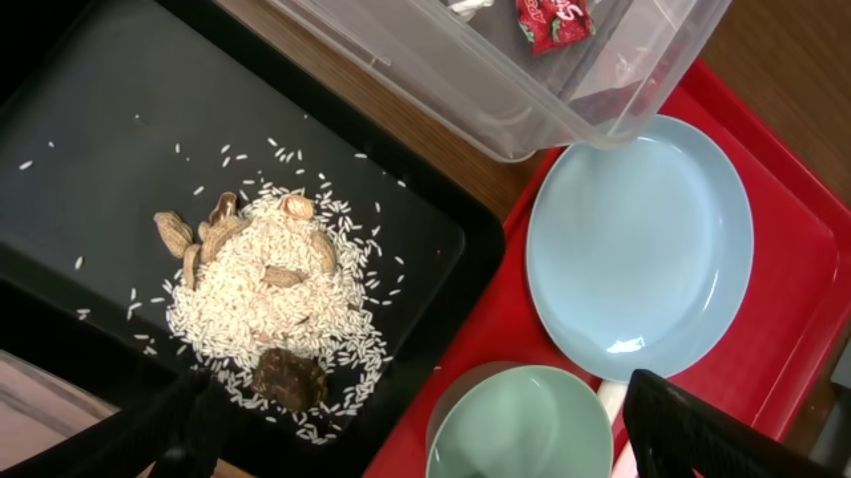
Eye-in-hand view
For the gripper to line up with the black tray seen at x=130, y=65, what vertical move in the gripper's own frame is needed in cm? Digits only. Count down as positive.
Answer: -5.6
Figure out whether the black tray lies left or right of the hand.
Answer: left
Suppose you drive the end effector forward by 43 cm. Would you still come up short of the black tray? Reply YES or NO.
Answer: NO
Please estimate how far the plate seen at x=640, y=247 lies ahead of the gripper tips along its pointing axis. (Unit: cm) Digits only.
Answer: 20.7
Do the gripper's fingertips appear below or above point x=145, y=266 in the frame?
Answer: below
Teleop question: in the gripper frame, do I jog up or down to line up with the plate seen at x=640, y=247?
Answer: down
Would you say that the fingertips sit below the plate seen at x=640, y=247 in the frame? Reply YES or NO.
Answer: YES
